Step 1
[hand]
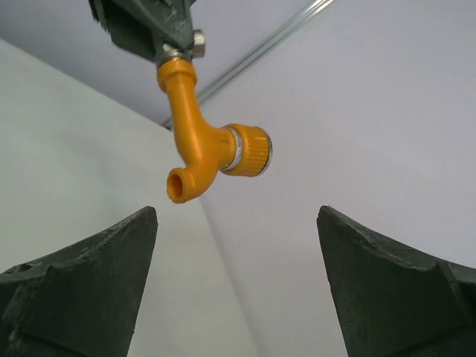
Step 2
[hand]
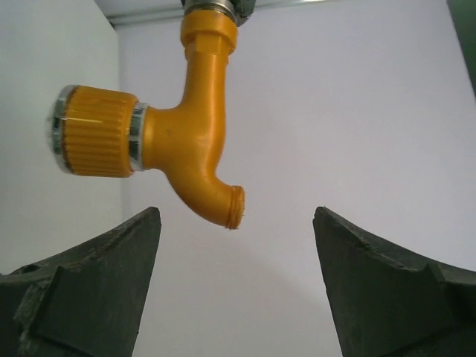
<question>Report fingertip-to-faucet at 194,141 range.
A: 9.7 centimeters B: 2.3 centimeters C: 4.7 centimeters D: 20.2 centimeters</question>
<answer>C</answer>
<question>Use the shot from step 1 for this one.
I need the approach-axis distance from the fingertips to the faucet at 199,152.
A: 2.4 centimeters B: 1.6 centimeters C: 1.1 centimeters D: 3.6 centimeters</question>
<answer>D</answer>
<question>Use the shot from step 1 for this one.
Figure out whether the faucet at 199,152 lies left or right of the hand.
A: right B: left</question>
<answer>B</answer>
